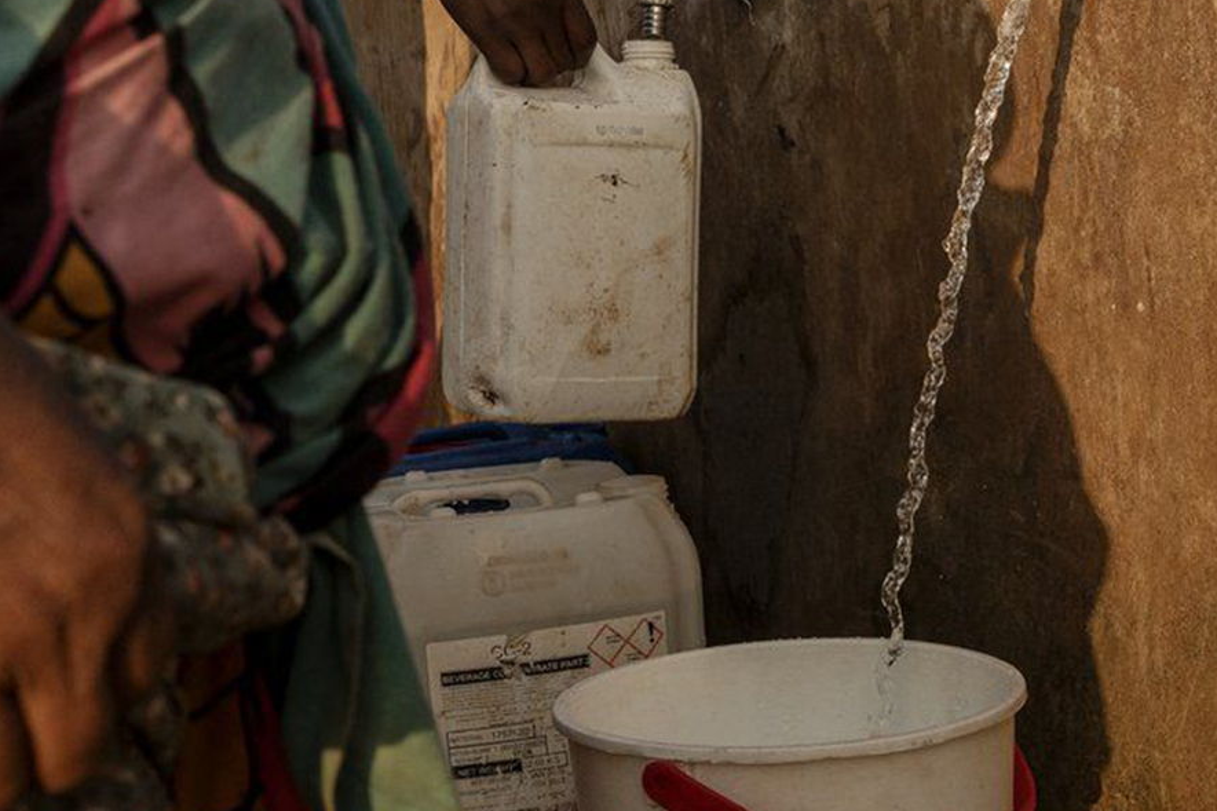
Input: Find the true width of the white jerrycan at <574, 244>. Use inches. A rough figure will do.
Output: 6 in
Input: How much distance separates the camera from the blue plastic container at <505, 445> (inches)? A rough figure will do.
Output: 95 in
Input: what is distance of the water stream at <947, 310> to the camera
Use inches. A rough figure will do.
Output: 86 in
